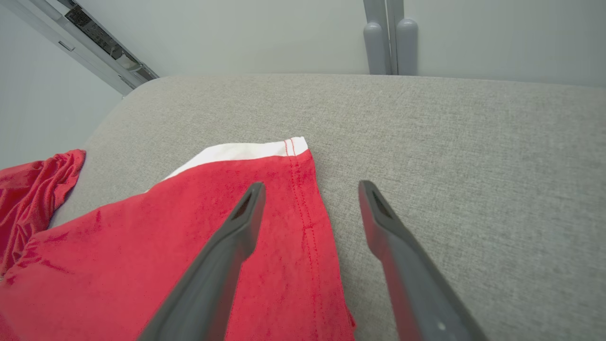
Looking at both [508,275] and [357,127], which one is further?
[357,127]

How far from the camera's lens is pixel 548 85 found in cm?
17.0

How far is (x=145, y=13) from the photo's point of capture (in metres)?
0.72

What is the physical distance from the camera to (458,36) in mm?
429

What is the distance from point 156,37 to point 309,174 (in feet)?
3.08

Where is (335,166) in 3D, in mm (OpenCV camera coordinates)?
(26, -3, 187)

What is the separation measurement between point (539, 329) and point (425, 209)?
0.242 feet

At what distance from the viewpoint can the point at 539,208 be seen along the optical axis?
0.413 ft

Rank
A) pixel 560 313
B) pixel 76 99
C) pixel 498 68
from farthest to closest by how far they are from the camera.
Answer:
1. pixel 76 99
2. pixel 498 68
3. pixel 560 313

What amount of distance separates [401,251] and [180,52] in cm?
100.1

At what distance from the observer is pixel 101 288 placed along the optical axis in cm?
17.4

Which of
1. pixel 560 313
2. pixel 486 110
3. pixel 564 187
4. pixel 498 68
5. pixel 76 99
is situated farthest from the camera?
pixel 76 99

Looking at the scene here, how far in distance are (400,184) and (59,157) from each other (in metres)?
0.57

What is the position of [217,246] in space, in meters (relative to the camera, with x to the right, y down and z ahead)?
(-0.027, 0.025, 0.074)

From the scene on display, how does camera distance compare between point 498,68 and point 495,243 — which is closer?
point 495,243

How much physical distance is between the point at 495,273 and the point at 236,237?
0.431 feet

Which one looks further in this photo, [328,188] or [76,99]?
[76,99]

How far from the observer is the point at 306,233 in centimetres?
15.5

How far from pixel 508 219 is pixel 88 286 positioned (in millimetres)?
298

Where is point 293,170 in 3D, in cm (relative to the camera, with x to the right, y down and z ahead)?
(-0.7, 0.1, 17.6)

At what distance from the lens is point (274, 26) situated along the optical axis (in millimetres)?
582

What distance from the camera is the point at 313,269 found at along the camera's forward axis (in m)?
0.14

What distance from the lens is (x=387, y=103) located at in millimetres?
211
